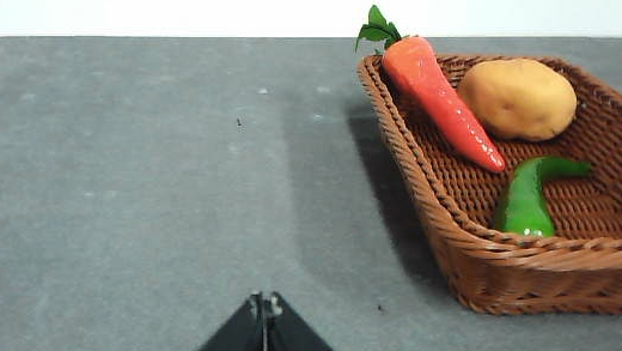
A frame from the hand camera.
tcp to the wicker basket at (x=495, y=260) along the approach axis, how far
A) 0.056 m
B) 0.106 m
B
Fingertips to the potato at (x=518, y=97), what's the distance?
A) 0.707 m
B) 0.189 m
C) 0.365 m
D) 1.367 m
C
Along the gripper's forward direction, how far do the fingertips have left to the pepper at (x=530, y=199)?
A) 0.043 m
B) 0.183 m
C) 0.089 m
D) 0.021 m
B
Gripper needs to go left or right to reach the carrot at (x=435, y=92)?
A) right
B) left
A
how much further does the gripper need to advance to be level with the carrot at (x=435, y=92)
A) 0.309 m
B) 0.466 m
C) 0.136 m
D) 0.205 m
A
